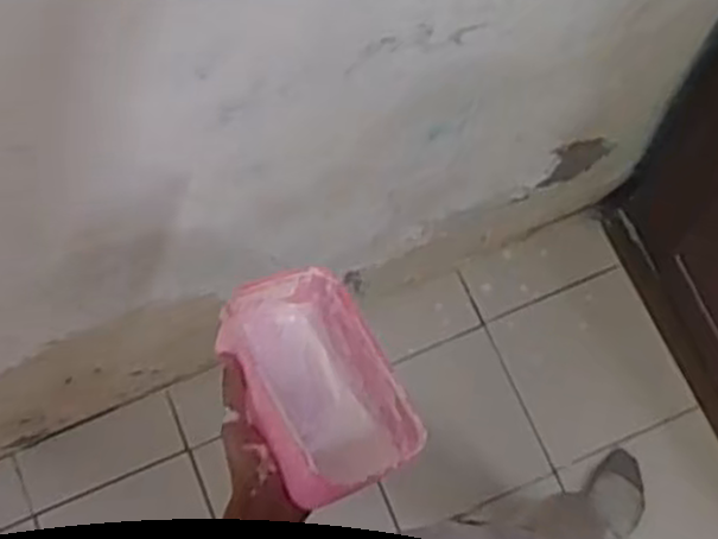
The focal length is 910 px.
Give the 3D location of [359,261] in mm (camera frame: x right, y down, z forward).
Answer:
(0, -12, 1457)

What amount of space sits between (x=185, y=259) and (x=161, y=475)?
2.388ft

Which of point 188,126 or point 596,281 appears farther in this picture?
point 596,281

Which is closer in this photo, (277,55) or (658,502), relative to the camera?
(277,55)

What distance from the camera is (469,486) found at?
5.541ft

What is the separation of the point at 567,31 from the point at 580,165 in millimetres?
477

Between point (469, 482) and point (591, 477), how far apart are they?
0.222m

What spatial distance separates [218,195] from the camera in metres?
1.027

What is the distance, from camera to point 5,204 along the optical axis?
939mm

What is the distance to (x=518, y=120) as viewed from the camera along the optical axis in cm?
120.9

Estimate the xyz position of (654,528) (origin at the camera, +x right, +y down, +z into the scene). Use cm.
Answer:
(53.3, 46.7, 163.1)

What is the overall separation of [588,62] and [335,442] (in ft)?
1.991

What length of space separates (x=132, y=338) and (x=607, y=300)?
88.4 cm

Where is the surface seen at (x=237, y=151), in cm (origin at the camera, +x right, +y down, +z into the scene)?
(-12.6, -12.3, 95.1)

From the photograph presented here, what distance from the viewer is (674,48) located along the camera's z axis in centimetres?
118.3

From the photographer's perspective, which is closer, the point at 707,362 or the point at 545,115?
the point at 545,115

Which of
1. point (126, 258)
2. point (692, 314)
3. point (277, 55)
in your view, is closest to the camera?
point (277, 55)

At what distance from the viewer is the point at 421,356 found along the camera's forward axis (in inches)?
69.09

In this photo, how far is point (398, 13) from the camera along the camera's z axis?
0.840 m

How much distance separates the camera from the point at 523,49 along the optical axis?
3.311 ft

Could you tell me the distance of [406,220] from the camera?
1.398 meters

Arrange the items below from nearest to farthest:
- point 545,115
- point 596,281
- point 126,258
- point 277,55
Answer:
point 277,55, point 126,258, point 545,115, point 596,281

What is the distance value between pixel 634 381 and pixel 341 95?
100.3 centimetres
